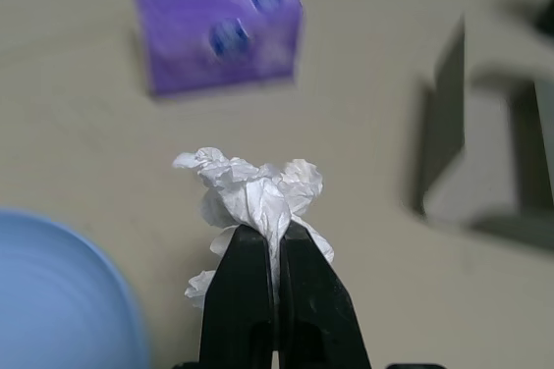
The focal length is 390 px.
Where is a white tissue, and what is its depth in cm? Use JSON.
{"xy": [266, 196], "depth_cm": 11.4}
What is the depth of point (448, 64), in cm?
26.4
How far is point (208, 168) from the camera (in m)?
0.124
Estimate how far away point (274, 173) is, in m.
0.124
